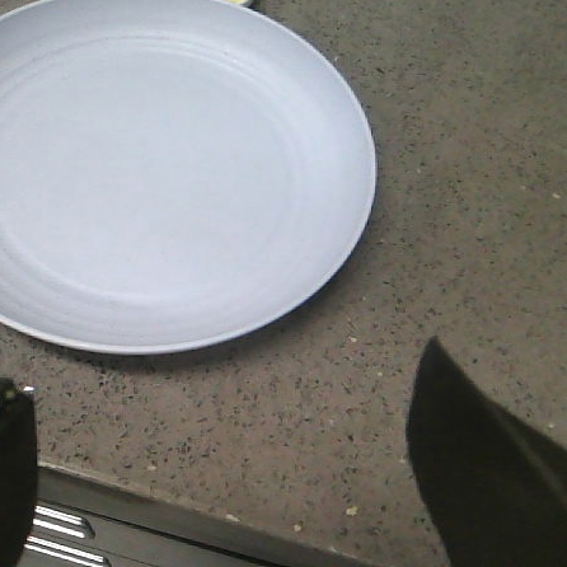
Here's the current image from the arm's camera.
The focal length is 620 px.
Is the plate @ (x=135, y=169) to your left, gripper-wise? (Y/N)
Y

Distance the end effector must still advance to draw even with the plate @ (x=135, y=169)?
~8.7in

